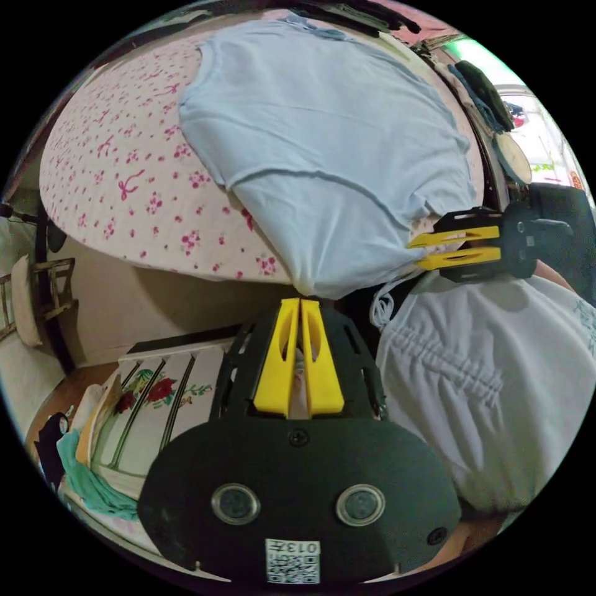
Can you tell how far the point at (187, 393) is from the camera?
413 millimeters

Looking at this photo, what's the depth of the point at (176, 251)?
132 millimeters

Camera distance of the point at (145, 305)?
750 millimeters

Which of the point at (200, 400) and the point at (386, 167) is the camera farther from?
the point at (200, 400)

For the log: distance between the point at (267, 198) and the point at (145, 305)?
1043 millimeters

What's the camera's distance to the point at (190, 418)?
334 millimeters

Depth of the point at (267, 198) from the viewer?
137 millimeters

What's the distance between the point at (187, 393) and the point at (190, 418)?
102 millimeters

